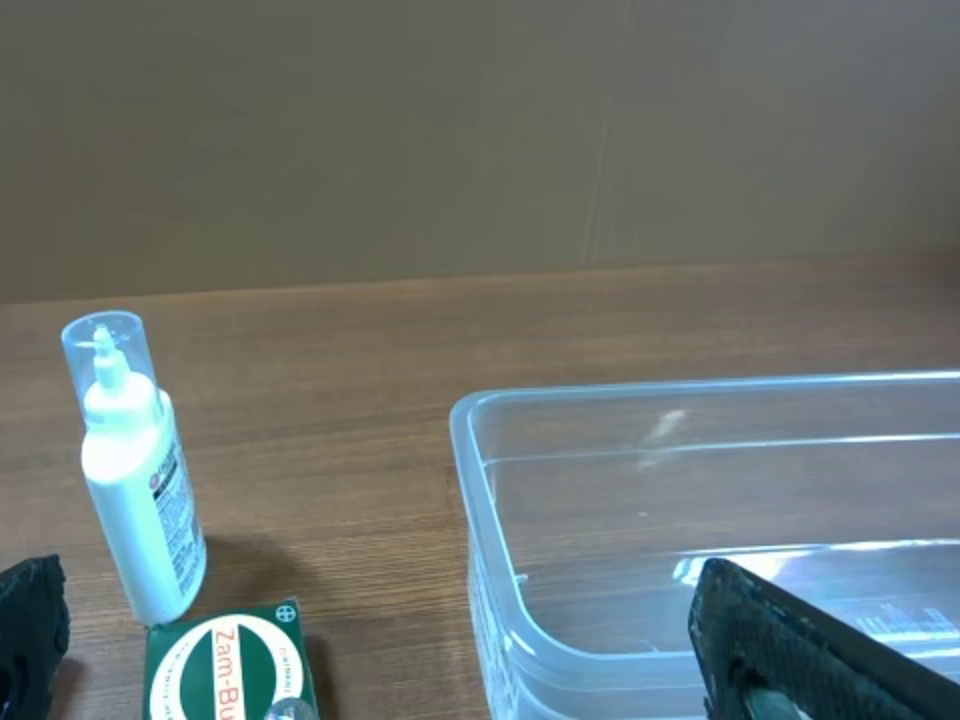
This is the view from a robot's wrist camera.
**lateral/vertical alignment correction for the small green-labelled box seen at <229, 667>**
left: 2.3 inches / down: 5.4 inches

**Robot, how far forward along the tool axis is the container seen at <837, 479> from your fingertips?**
about 7.0 inches

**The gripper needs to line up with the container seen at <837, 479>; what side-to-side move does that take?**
right: 8.4 inches

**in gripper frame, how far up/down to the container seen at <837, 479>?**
down: 4.4 inches

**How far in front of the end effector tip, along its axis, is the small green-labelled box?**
about 3.8 inches

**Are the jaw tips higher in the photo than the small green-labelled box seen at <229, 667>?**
yes

